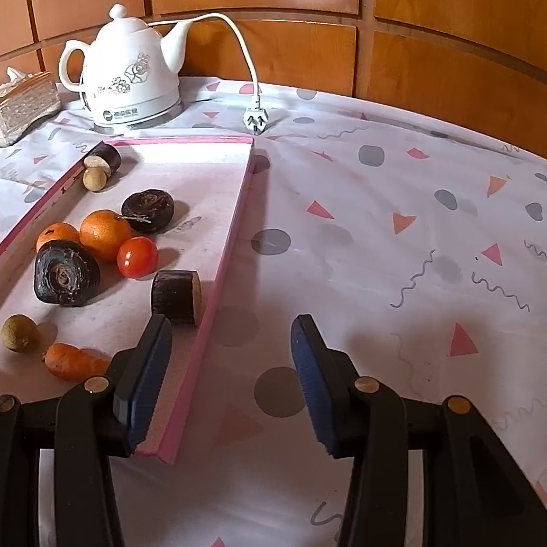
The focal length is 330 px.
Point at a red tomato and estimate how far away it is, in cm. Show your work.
Location: (137, 257)
Opposite edges: (137, 236), (137, 280)
Span in pixels = 280 - 236 = 44 px
True span ≈ 3.1 cm
Depth = focal length * true span / span in pixels = 330 * 3.1 / 44 = 23.2 cm
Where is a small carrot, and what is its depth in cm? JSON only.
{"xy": [74, 361], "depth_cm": 16.0}
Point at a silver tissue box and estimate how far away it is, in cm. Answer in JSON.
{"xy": [18, 109], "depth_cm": 50.3}
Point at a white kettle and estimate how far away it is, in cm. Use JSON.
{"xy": [132, 78], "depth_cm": 40.7}
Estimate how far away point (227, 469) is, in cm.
13.3
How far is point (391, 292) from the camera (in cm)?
21.6
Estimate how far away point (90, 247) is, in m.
0.225
